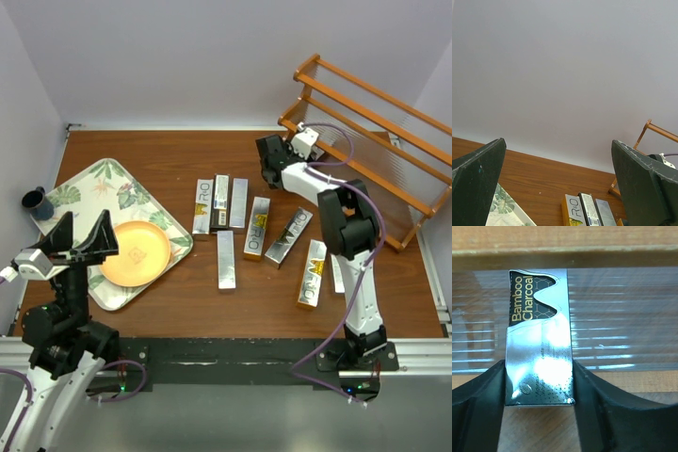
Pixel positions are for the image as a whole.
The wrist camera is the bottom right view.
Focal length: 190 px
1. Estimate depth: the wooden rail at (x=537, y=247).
4.6 centimeters
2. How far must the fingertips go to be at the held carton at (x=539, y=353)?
2.1 centimeters
